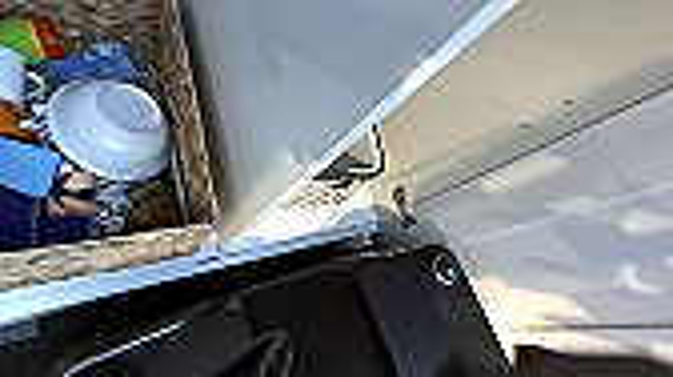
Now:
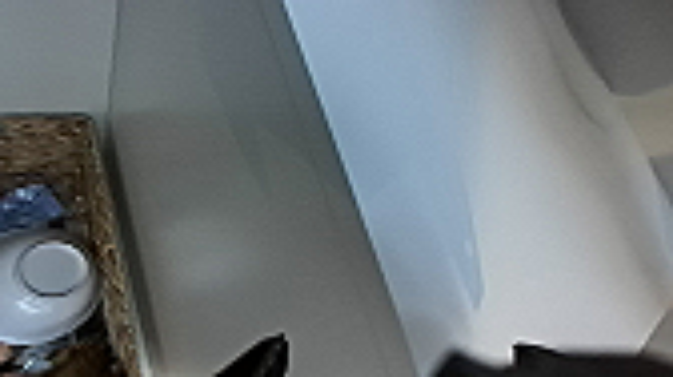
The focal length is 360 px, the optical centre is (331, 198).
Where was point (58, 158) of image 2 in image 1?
[135, 19]
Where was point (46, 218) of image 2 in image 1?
[123, 74]
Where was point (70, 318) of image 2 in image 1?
[146, 161]
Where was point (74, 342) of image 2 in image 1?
[147, 184]
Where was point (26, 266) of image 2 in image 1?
[107, 103]
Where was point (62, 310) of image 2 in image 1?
[138, 150]
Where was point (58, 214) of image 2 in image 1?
[133, 76]
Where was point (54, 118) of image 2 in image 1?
out of view
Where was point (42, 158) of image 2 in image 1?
[120, 18]
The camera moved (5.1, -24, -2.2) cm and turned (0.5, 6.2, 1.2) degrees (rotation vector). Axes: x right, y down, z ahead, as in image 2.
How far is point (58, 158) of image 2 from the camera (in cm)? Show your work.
Same point in image 1: (135, 19)
Lens distortion: small
Corrected for the turn = (135, 19) rotated by (-0.5, -6.2, -1.2) degrees = (78, 15)
Parallax in y = 15 - 158 = -143 px
Pixels from centre = 15 - 198 = -183 px
Depth = (focal length × move down - pixels from centre × move ahead) / parallax = (360 × (-24) - (-183) × (-2.2)) / (-143) = (-8640 - 402.6) / (-143) = -9042.6 / (-143) = 63.2 cm
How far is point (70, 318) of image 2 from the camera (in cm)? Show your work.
Same point in image 1: (146, 161)
Lens distortion: small
Corrected for the turn = (146, 161) rotated by (-0.5, -6.2, -1.2) degrees = (93, 166)
Parallax in y = 166 - 318 = -152 px
Pixels from centre = 166 - 198 = -32 px
Depth = (focal length × move down - pixels from centre × move ahead) / parallax = (360 × (-24) - (-32) × (-2.2)) / (-152) = (-8640 - 70.4) / (-152) = -8710.4 / (-152) = 57.3 cm
